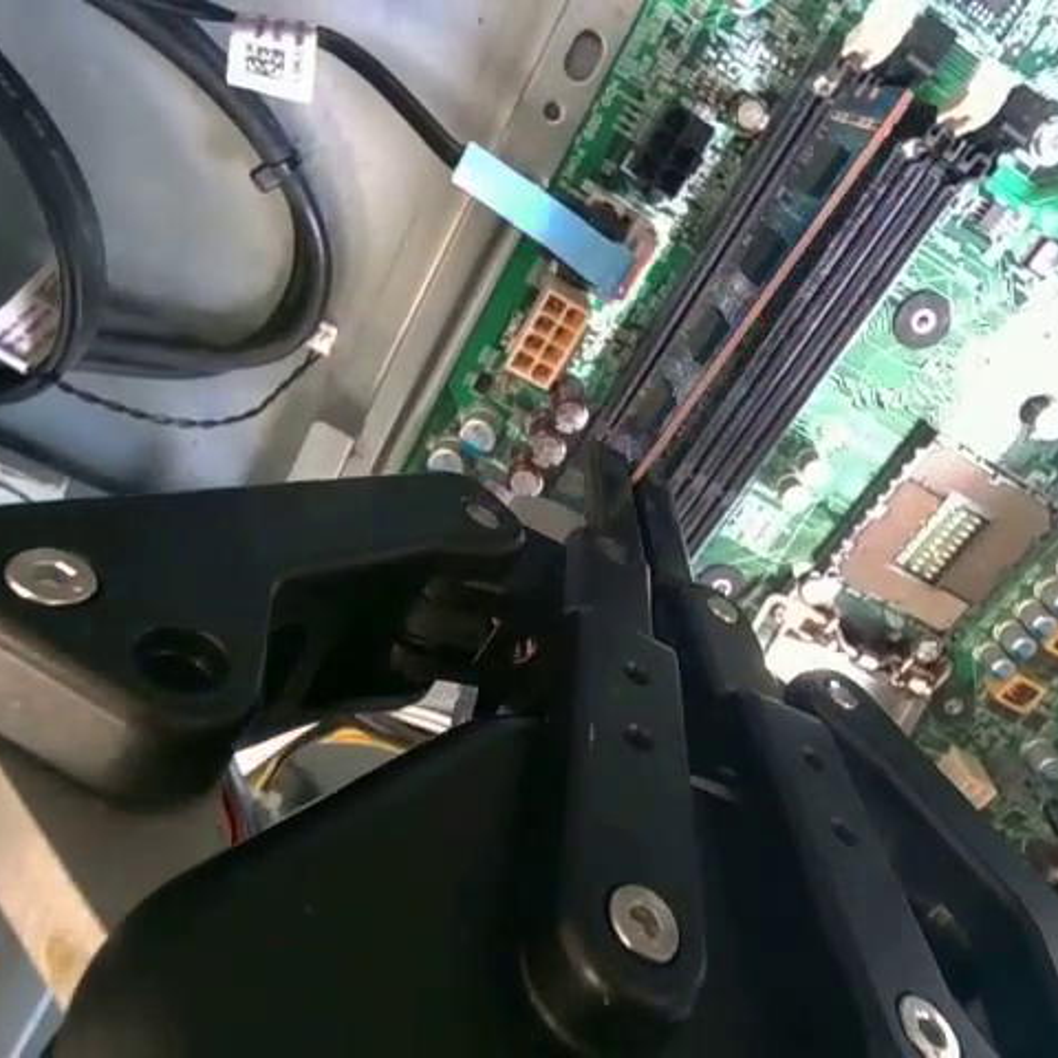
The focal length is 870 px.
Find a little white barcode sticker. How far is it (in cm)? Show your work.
Position in the image: (272, 54)
Endpoints: (227, 51), (317, 64)
Span in pixels = √((317 - 227)² + (64 - 51)²) = 91 px
Physical span ≈ 1.4 cm
Distance from the camera = focal length × physical span / span in pixels = 870 × 1.4 / 91 = 13.4 cm
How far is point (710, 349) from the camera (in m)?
0.178
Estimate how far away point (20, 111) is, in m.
0.150
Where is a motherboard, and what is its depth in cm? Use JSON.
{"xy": [940, 347], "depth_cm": 18.5}
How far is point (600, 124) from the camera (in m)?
0.163
